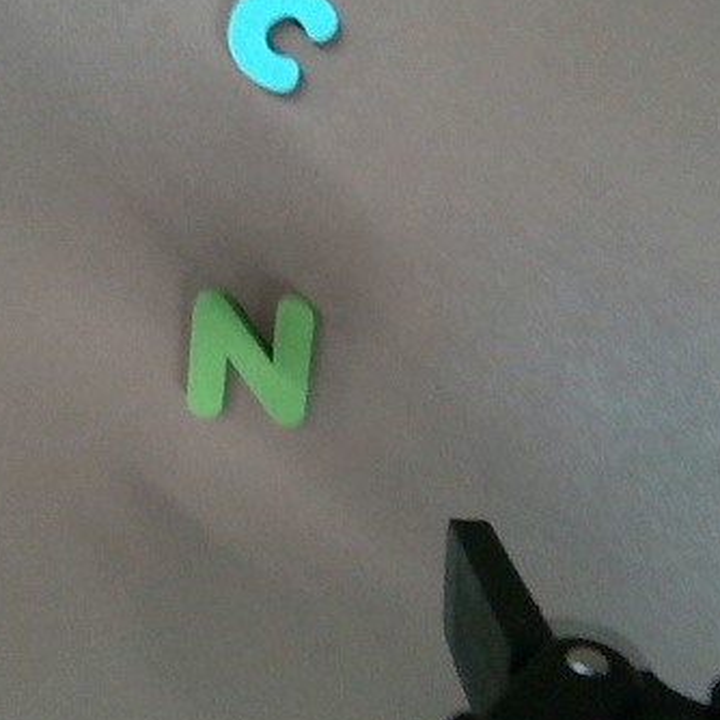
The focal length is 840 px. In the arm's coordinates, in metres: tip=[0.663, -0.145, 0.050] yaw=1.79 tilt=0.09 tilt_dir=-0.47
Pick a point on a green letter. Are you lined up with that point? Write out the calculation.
Green letter: at (274, 371)
Where the gripper would land: (226, 450)
Error right in the image ≈ 0.012 m
Error up in the image ≈ 0.024 m
Image right, in the arm's axes = (cos(yaw), sin(yaw)) = (cos(1.79), sin(1.79)) = (-0.217, 0.976)
Image up, in the arm's axes = (-sin(yaw), cos(yaw)) = (-0.976, -0.217)
Move = error right * image right + error up * image up = 0.012 * (-0.217, 0.976) + 0.024 * (-0.976, -0.217) = (-0.026, 0.007) m
Goal = tip + move = (0.663, -0.145) + (-0.026, 0.007) = (0.637, -0.138) m
Length of the move = sqrt((-0.026)^2 + 0.007^2) = 0.027 m
Lined up (within 0.02 m)? 0.027 >= 0.02, so no
